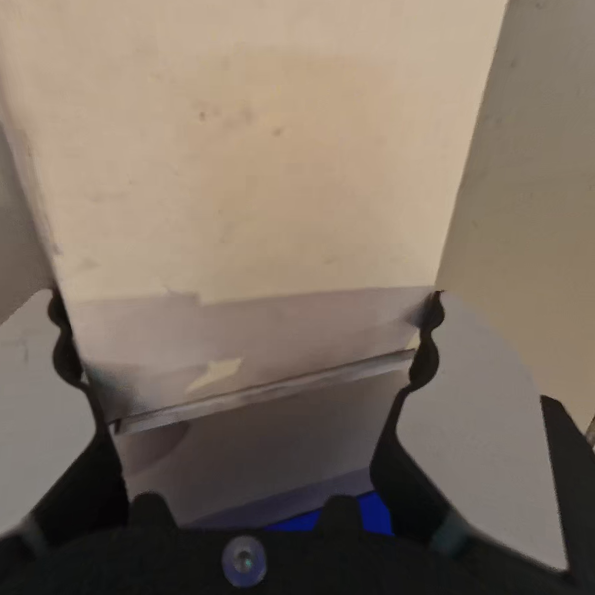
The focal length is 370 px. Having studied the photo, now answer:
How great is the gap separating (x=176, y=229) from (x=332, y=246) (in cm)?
4.1

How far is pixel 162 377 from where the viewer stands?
3.75 inches

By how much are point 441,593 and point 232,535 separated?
0.090 feet

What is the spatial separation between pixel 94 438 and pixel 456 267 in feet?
0.607

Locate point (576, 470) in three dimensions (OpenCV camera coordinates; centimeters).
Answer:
(4.8, 3.1, 7.1)

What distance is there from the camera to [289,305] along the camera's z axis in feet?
0.334

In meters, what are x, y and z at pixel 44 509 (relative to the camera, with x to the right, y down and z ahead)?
(-0.041, 0.034, 0.053)

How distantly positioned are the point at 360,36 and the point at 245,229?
46 mm

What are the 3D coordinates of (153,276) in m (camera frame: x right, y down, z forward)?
(-0.034, -0.005, 0.083)

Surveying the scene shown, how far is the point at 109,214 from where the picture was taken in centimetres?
7.4

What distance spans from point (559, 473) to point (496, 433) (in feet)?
0.034

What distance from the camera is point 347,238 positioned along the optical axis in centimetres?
10.0

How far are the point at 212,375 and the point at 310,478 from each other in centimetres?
16.3

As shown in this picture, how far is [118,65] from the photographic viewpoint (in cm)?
6.4

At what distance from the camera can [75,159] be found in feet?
0.219

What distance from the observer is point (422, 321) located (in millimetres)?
126

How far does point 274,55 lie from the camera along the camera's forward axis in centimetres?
7.4

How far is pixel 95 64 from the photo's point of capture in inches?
2.46
